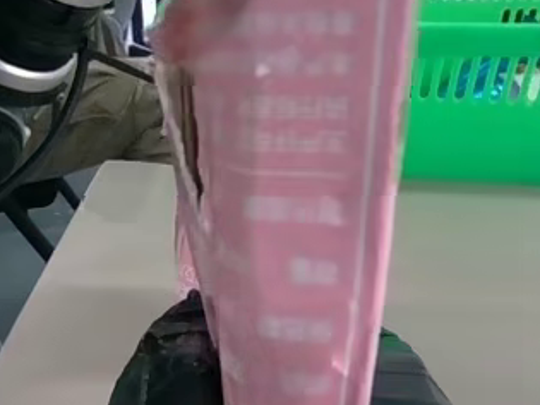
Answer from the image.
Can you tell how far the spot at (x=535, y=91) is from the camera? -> Its depth is about 48.6 centimeters.
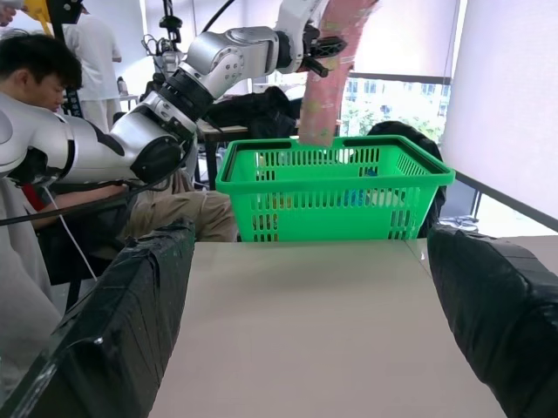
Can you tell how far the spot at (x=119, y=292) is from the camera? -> Its depth is about 6.2 centimeters.
